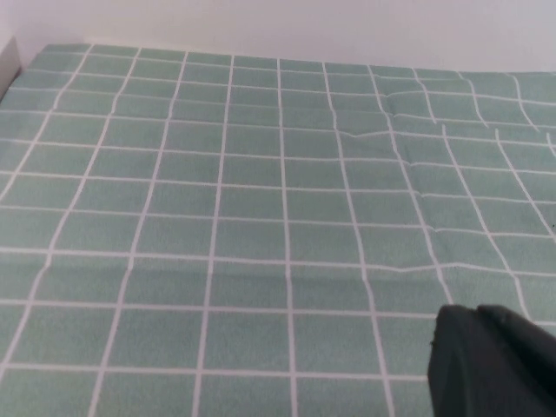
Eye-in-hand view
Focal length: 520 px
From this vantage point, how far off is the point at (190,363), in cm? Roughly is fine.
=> about 28 cm
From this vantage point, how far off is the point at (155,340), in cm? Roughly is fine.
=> about 29 cm
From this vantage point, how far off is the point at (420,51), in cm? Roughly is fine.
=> about 62 cm
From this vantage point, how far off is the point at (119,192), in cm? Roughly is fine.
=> about 40 cm
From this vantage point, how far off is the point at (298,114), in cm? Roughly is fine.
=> about 52 cm
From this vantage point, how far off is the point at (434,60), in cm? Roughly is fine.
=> about 63 cm
